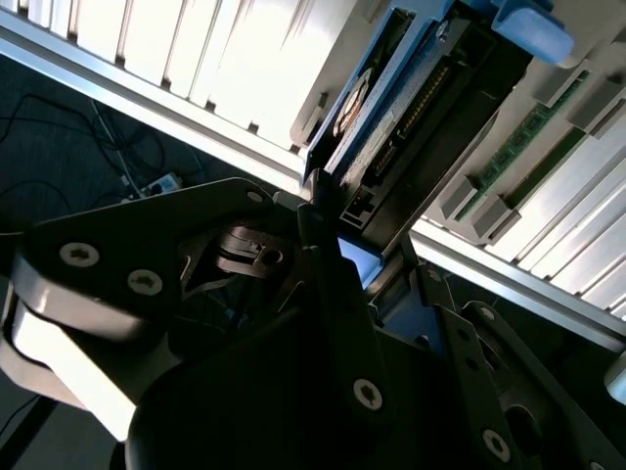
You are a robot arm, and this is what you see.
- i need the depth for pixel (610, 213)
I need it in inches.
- approximately 13.5 in
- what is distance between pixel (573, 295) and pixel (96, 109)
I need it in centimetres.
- approximately 131.6 cm
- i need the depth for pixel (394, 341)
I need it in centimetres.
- approximately 9.1 cm
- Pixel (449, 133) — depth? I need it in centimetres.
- approximately 11.6 cm
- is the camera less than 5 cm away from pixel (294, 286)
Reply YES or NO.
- NO
